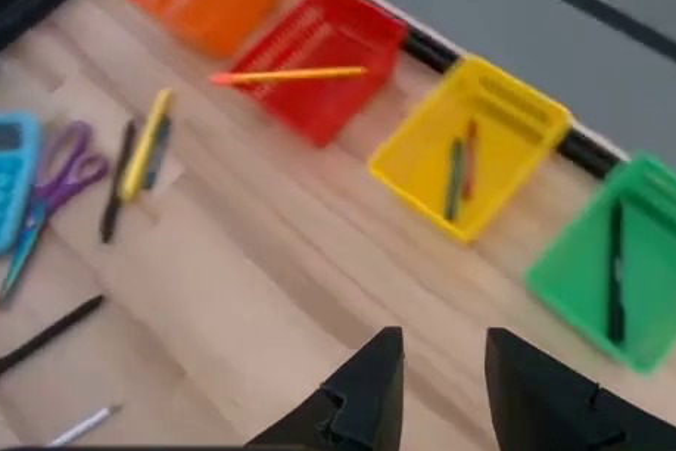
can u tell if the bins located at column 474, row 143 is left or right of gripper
right
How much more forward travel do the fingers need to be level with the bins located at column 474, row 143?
390 mm
